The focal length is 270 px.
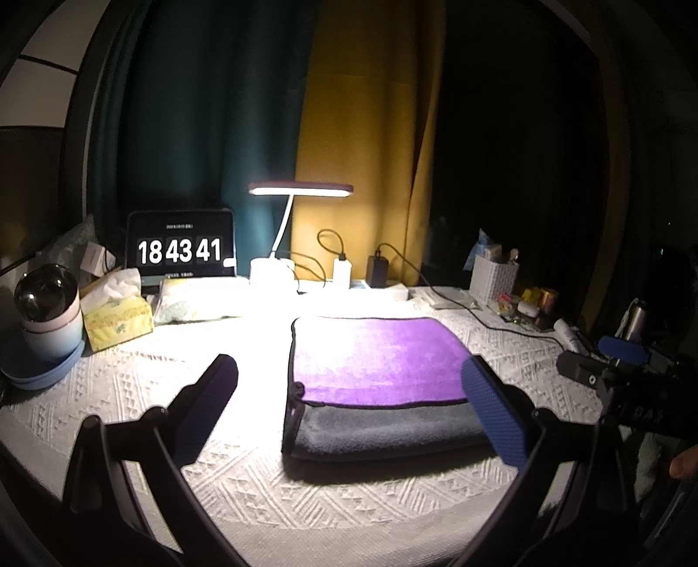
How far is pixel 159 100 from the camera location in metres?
0.390

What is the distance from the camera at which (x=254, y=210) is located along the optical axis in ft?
1.809

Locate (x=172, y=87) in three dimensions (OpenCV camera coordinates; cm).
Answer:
(-40.0, -44.6, 38.7)

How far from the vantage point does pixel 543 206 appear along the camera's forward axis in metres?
0.720

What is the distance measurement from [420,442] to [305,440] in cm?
11.4

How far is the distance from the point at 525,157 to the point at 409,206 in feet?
1.581

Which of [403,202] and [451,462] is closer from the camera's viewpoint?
[451,462]

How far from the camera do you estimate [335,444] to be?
21.9 centimetres

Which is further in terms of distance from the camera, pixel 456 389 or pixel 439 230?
pixel 439 230

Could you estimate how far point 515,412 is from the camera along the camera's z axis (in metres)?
0.066

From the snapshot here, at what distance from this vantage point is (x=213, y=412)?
8.0 cm

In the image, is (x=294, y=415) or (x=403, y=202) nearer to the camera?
(x=294, y=415)

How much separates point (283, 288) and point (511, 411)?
524mm

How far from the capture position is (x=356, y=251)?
2.066 feet

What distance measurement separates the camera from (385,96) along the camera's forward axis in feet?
1.529

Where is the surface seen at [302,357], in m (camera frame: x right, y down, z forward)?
(-0.065, 0.109, 0.372)

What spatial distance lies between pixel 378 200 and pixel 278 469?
1.773ft
